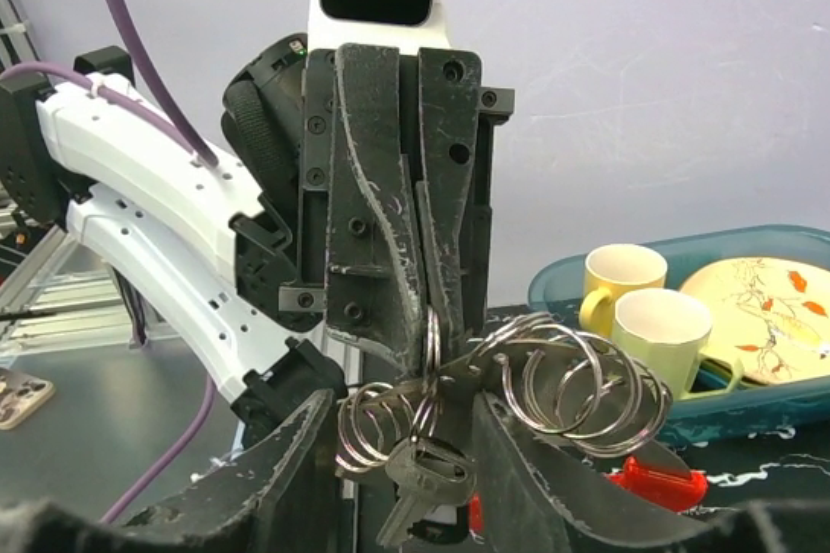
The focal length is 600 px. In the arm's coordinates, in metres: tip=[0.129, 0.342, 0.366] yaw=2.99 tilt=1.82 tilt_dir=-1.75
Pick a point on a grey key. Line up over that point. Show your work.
Grey key: pixel (433, 476)
Spot straight below the gripper: (404, 404)
Offset right in the picture ≈ 0.006 m
Offset up in the picture ≈ -0.014 m
Picture right, in the arm's axes = (cos(yaw), sin(yaw)) = (cos(2.99), sin(2.99)) = (-0.989, 0.151)
Picture up, in the arm's axes = (-sin(yaw), cos(yaw)) = (-0.151, -0.989)
Move = offset right × picture right + offset up × picture up = 0.006 × (-0.989, 0.151) + (-0.014) × (-0.151, -0.989) = (-0.004, 0.015) m
Goal = tip + move = (0.129, 0.342) + (-0.004, 0.015) = (0.125, 0.357) m
Distance to move = √((-0.004)² + 0.015²) = 0.016 m
Lined up already (within 0.02 m)? 0.016 < 0.02, so yes
